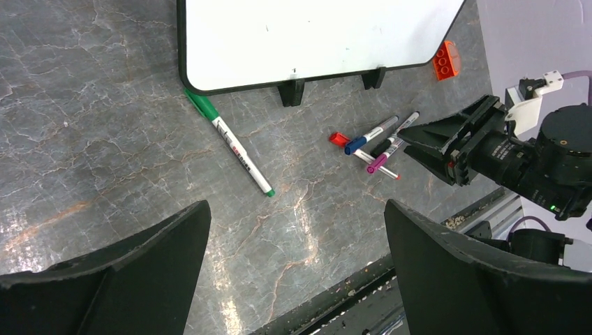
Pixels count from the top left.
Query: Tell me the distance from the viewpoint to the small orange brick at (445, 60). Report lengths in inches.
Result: Approximately 21.4 inches.
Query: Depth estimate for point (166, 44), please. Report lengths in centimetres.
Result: Depth: 28.2 centimetres.
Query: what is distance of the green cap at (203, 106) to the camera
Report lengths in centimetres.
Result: 29.0 centimetres, roughly.
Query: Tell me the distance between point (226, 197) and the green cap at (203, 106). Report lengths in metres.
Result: Best guess: 0.092 metres.
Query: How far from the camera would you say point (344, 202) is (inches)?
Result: About 15.8 inches.
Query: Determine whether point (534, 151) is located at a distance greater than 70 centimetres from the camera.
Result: No.
